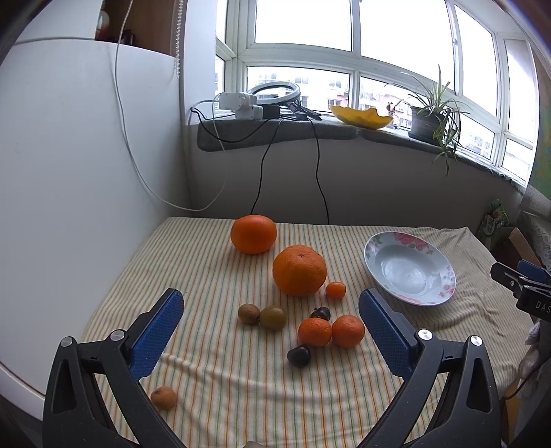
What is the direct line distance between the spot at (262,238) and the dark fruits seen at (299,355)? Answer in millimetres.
Looks like 191 mm.
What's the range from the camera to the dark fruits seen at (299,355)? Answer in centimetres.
Depth: 18.8 cm.
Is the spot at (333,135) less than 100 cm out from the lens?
Yes.
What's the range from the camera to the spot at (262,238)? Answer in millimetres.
335 mm, roughly.
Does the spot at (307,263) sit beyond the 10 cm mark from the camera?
Yes.
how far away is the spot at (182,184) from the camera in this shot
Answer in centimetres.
The camera is 54.4 cm from the spot at (182,184).
